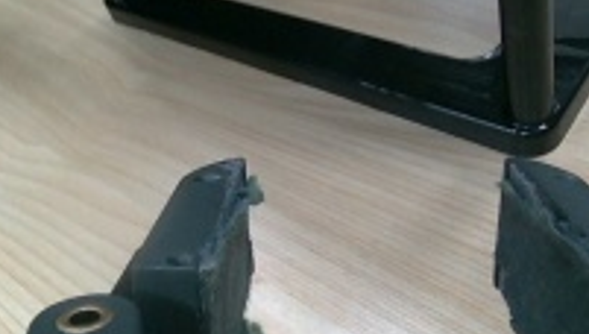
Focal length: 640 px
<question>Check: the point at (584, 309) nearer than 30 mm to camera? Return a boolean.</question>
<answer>False</answer>
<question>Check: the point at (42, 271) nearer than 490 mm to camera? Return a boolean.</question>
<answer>True</answer>
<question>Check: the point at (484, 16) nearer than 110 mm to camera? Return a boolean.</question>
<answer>False</answer>
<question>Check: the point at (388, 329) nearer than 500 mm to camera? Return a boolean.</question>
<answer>True</answer>
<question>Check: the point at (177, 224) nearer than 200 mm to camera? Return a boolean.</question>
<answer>True</answer>
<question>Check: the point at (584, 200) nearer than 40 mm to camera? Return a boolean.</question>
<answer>False</answer>
